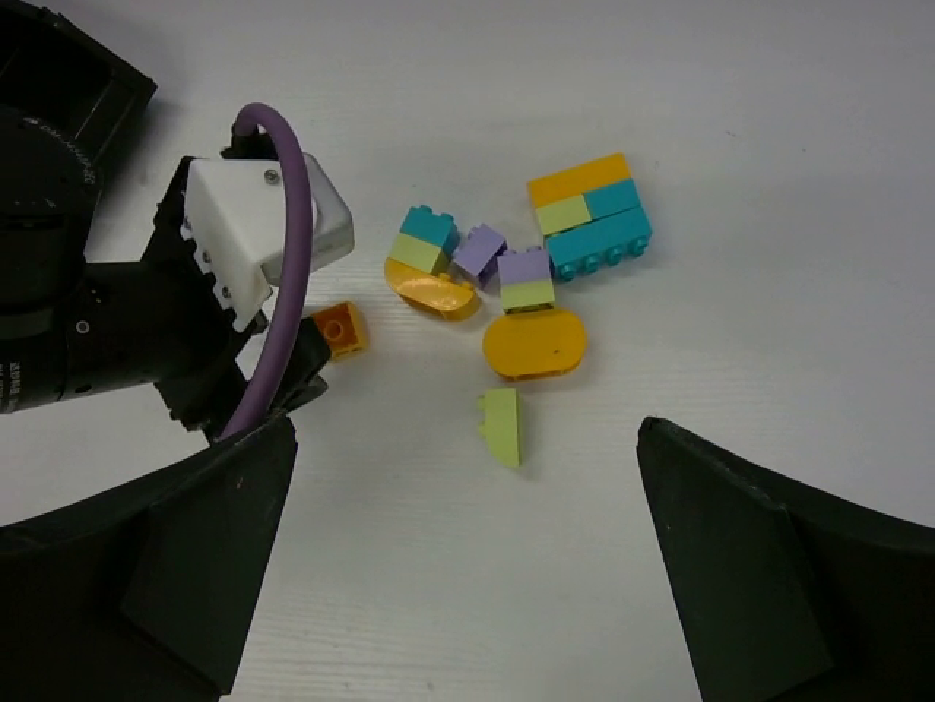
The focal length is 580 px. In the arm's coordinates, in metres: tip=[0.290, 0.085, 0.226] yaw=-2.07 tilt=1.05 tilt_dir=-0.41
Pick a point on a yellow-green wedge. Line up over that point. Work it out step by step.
Yellow-green wedge: pixel (503, 427)
Spot straight below the gripper: (516, 445)
Gap right in the picture ≈ -0.008 m
Gap up in the picture ≈ 0.010 m
Picture right, in the arm's axes = (cos(yaw), sin(yaw)) = (cos(-2.07), sin(-2.07)) = (-0.479, -0.878)
Picture up, in the arm's axes = (-sin(yaw), cos(yaw)) = (0.878, -0.479)
Move = gap right × picture right + gap up × picture up = -0.008 × (-0.479, -0.878) + 0.010 × (0.878, -0.479) = (0.013, 0.002) m
Target = tip + move = (0.290, 0.085) + (0.013, 0.002) = (0.303, 0.087) m
Length of the move = √(0.013² + 0.002²) = 0.013 m
Lined up to begin with (within 0.02 m)? 0.013 < 0.02, so yes
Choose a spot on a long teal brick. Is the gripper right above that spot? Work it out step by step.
Long teal brick: pixel (602, 243)
Spot straight below the gripper: (516, 445)
Gap right in the picture ≈ 0.056 m
Gap up in the picture ≈ 0.121 m
Picture right, in the arm's axes = (cos(yaw), sin(yaw)) = (cos(-2.07), sin(-2.07)) = (-0.479, -0.878)
Picture up, in the arm's axes = (-sin(yaw), cos(yaw)) = (0.878, -0.479)
Move = gap right × picture right + gap up × picture up = 0.056 × (-0.479, -0.878) + 0.121 × (0.878, -0.479) = (0.079, -0.107) m
Target = tip + move = (0.290, 0.085) + (0.079, -0.107) = (0.369, -0.022) m
Length of the move = √(0.079² + (-0.107)²) = 0.133 m
Lined up (within 0.02 m)? 0.133 ≥ 0.02, so no
